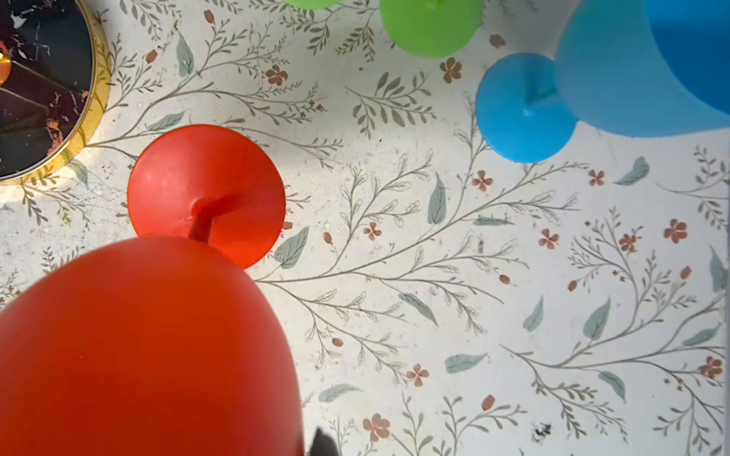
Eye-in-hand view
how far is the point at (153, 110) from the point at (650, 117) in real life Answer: ~29.4 centimetres
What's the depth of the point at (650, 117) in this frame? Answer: ~19.8 centimetres
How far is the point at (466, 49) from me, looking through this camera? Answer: ~33.1 centimetres
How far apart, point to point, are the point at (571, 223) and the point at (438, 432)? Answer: ~17.3 centimetres
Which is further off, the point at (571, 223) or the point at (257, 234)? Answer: the point at (571, 223)
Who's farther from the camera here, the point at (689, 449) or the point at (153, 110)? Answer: the point at (689, 449)
